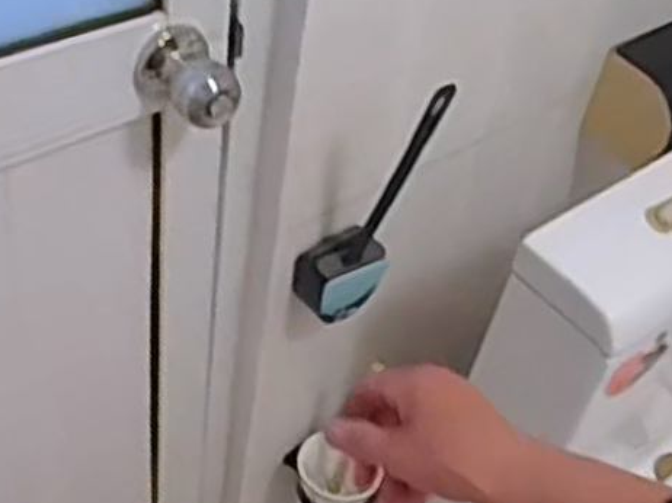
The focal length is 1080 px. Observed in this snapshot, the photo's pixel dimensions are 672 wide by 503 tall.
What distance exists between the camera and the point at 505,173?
1286 millimetres

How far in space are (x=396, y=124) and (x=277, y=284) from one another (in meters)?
0.21

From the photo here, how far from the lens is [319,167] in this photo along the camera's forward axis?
1019mm

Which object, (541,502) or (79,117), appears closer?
(541,502)

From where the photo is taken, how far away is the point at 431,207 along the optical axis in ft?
4.05

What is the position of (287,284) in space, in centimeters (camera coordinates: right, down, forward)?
(-4.9, 3.4, 111.8)

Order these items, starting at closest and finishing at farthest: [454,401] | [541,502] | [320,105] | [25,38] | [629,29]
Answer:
1. [541,502]
2. [454,401]
3. [25,38]
4. [320,105]
5. [629,29]

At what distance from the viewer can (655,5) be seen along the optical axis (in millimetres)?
1308

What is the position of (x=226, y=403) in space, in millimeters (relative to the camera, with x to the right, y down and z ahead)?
(-122, 170, 1221)

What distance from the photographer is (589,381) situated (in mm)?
973

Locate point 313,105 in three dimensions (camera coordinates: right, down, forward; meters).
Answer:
(-0.019, -0.127, 0.961)

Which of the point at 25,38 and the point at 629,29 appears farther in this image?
the point at 629,29

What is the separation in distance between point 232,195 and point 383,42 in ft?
0.65

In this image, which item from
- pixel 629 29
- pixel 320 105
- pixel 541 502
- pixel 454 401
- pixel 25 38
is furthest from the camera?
pixel 629 29

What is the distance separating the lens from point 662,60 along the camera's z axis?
142.9 centimetres

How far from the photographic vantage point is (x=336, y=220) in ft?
3.60

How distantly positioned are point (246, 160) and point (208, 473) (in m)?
0.47

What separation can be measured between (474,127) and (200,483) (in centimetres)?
53.4

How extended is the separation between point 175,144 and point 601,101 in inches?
23.83

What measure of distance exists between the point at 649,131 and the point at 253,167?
0.54 metres

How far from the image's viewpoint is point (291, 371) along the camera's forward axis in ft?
4.03

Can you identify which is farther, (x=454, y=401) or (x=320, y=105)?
(x=320, y=105)

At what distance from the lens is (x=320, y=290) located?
1089 mm
